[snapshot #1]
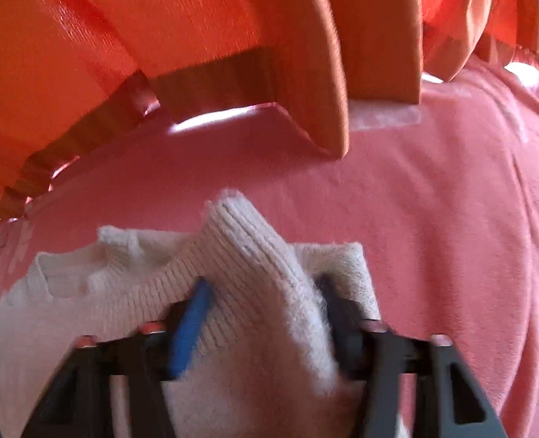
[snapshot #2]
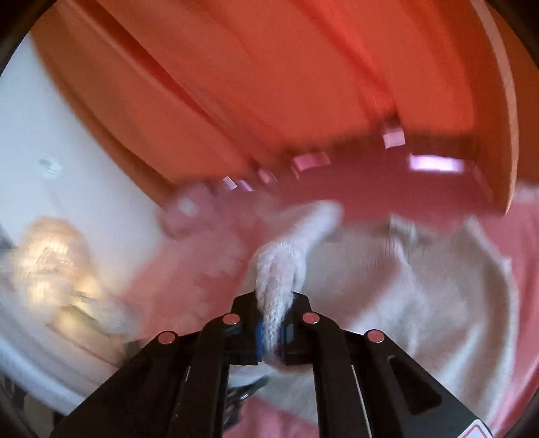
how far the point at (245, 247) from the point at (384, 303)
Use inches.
approx 11.4 inches
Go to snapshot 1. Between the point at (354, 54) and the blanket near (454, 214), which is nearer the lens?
Pretty sure it's the blanket near (454, 214).
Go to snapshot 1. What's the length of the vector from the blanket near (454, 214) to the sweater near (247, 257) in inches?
Around 5.4 inches.
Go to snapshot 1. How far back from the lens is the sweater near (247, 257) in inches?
I'd estimate 4.4 inches.
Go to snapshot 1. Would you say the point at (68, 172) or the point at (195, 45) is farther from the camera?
That would be the point at (68, 172).
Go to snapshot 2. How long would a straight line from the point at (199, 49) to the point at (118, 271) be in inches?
27.4 inches or so.
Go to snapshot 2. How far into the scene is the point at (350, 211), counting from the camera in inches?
Close to 12.7 inches.
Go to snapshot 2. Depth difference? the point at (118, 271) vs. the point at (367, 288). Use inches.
The point at (118, 271) is farther by 14.8 inches.
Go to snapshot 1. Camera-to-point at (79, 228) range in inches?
Estimated at 7.7 inches.
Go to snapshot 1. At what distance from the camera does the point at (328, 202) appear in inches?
The depth is 6.0 inches.
